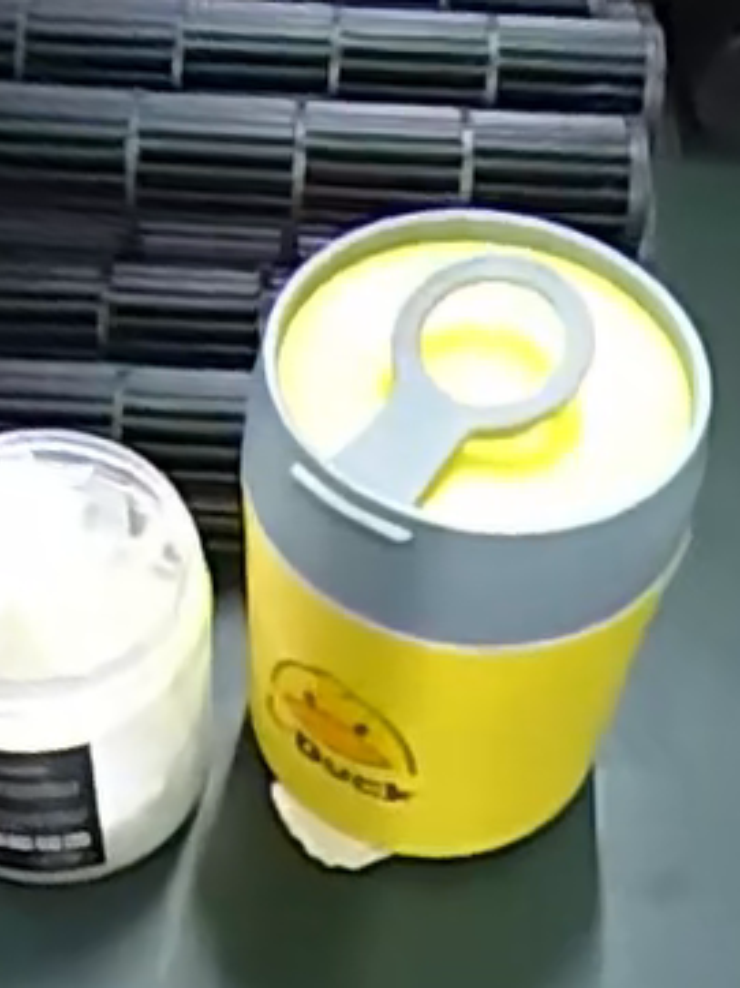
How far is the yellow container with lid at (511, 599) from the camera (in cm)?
38.0
